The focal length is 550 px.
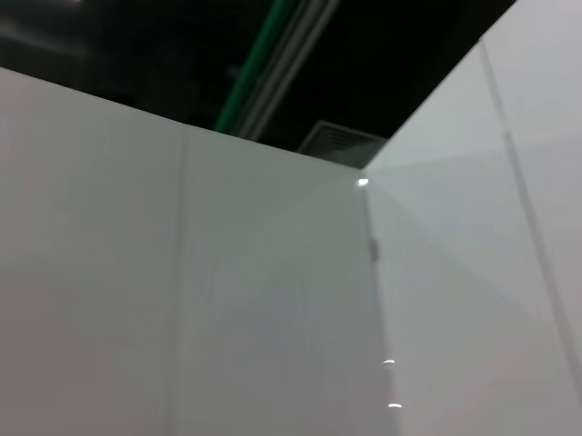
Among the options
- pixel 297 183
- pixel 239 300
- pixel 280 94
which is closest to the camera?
pixel 239 300

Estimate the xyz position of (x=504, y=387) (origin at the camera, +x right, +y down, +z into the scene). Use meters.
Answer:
(0.283, 0.230, 0.758)

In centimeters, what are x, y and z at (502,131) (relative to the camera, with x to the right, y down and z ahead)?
(29.4, -12.6, 79.2)

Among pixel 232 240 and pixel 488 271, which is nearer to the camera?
pixel 488 271

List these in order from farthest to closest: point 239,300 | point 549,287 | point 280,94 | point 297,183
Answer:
point 280,94
point 297,183
point 239,300
point 549,287

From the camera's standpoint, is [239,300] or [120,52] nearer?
[239,300]

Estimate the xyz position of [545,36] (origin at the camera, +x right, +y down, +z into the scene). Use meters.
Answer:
(0.333, -0.246, 0.747)

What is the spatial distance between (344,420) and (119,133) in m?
0.616

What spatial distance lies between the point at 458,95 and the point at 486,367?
1.401 feet

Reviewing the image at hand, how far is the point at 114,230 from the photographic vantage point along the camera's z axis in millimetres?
871

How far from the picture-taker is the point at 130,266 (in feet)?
2.831

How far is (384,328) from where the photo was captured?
3.310 feet

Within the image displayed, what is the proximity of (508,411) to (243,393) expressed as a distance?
0.391 m

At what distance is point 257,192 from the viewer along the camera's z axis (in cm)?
102.6

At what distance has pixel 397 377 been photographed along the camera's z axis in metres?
0.968

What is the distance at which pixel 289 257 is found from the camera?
39.51 inches

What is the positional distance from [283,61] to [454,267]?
4.961 ft

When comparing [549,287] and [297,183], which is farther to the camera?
[297,183]

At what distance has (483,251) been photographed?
80.0cm

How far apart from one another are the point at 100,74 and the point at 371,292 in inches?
70.47

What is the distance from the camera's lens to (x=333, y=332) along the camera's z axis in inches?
38.83

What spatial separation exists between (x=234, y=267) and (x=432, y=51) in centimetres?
173.0

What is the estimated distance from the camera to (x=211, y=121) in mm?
2580
